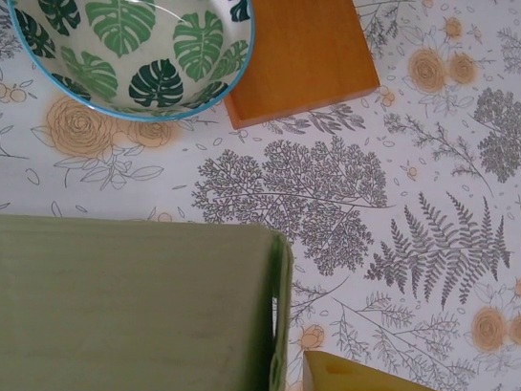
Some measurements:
Direction check: does moving the orange block near [299, 53] to the leaf-patterned bowl near [130, 48] mean going left or right in the image?
A. right
B. left
-> B. left
If the gripper were moved 90 millimetres forward, would its fingertips stop short of the orange block near [299, 53]?
A. Yes
B. No
-> A. Yes
If the gripper moves 400 millimetres straight forward, do its fingertips overshoot the position level with the leaf-patterned bowl near [130, 48]?
A. Yes
B. No
-> A. Yes
